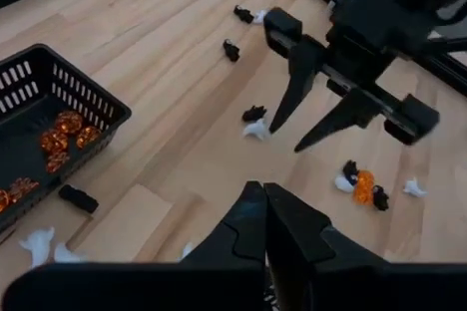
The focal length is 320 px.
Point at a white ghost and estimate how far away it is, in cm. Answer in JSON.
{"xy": [36, 242], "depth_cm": 25.4}
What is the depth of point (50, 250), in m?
0.259
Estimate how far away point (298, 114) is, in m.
0.447
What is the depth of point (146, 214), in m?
0.302
